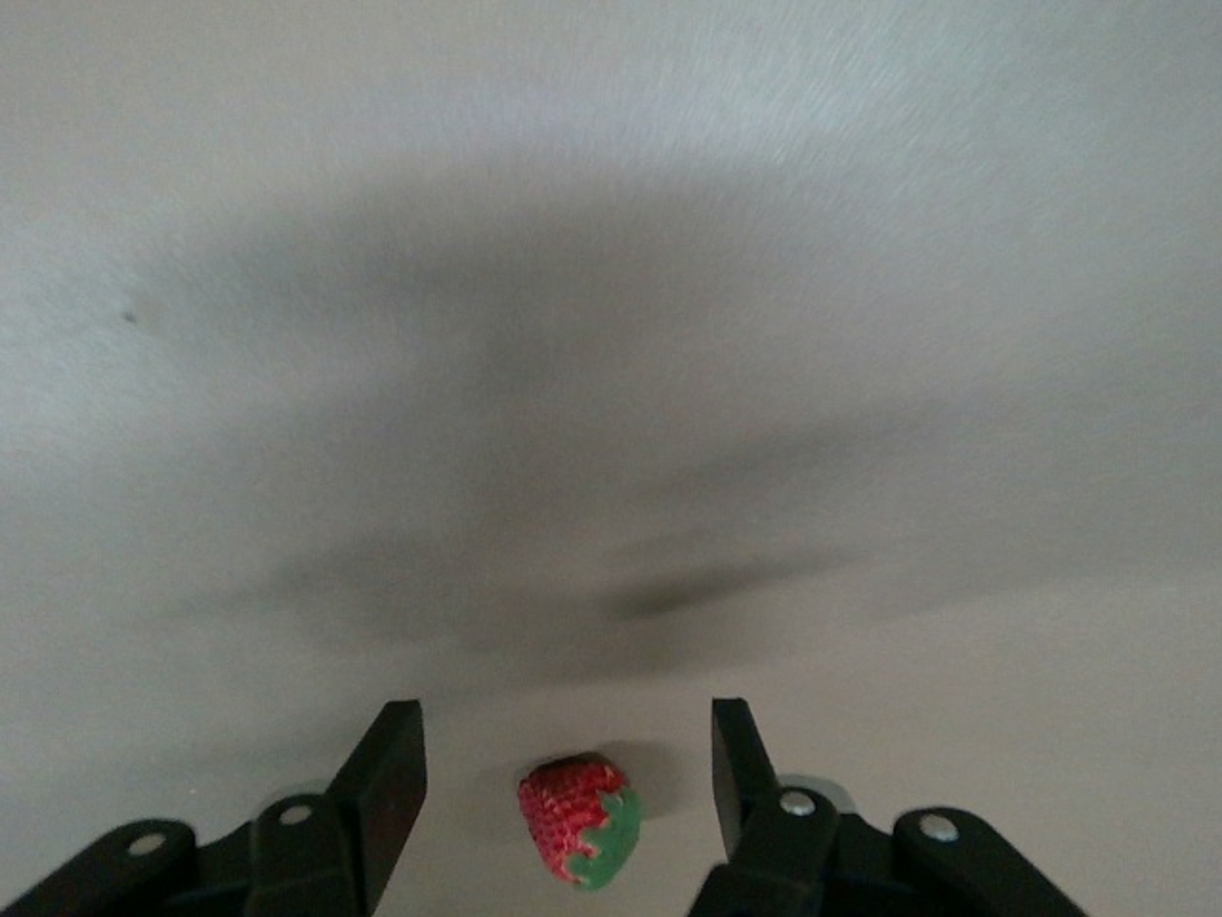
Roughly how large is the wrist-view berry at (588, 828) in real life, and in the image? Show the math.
True size ~ 3.7 cm
Endpoints: (561, 759), (610, 881)
Apparent size = sqrt((610 - 561)**2 + (881 - 759)**2) = 131 px
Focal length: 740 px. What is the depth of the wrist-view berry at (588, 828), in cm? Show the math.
Depth = focal length * true size / apparent size = 740 * 3.7 / 131 = 20.9 cm
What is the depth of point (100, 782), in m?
0.237
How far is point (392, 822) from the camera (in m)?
0.134
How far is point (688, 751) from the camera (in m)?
0.221
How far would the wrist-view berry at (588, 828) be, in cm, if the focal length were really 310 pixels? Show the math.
Depth = focal length * true size / apparent size = 310 * 3.7 / 131 = 8.8 cm
